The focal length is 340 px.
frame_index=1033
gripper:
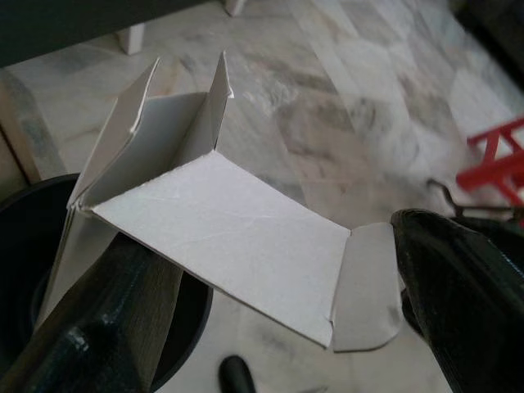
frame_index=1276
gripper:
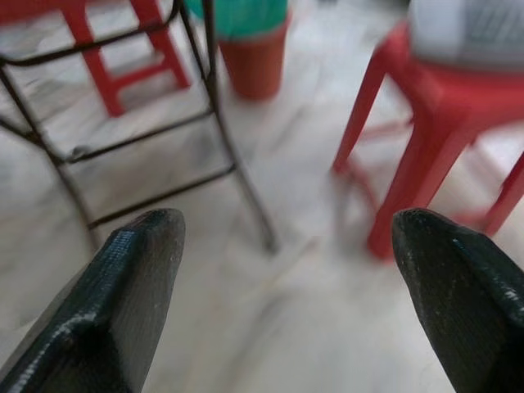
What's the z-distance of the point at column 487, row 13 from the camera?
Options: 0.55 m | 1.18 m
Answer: 0.55 m
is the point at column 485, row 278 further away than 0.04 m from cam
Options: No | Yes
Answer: Yes
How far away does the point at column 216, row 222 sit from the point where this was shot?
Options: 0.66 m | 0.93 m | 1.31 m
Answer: 0.93 m
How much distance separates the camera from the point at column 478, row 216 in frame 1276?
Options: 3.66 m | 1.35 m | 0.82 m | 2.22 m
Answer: 0.82 m
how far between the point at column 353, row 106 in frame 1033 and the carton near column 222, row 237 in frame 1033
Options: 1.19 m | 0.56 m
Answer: 1.19 m
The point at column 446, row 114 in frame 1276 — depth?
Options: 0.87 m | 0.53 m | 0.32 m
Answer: 0.53 m
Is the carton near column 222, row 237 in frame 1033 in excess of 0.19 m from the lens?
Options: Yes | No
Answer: No
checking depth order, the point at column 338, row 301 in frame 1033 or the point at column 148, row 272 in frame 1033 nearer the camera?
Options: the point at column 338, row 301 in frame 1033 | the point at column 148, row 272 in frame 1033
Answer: the point at column 148, row 272 in frame 1033
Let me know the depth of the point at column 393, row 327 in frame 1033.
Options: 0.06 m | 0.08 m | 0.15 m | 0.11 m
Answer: 0.08 m
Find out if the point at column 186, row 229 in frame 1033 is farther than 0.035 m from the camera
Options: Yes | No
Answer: Yes
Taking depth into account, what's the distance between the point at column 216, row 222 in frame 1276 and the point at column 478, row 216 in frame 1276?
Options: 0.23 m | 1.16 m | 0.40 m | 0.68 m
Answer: 0.68 m
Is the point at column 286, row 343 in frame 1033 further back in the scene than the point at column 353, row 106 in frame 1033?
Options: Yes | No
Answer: No
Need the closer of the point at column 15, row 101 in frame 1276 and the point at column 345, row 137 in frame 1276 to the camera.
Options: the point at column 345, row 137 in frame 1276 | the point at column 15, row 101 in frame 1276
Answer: the point at column 15, row 101 in frame 1276
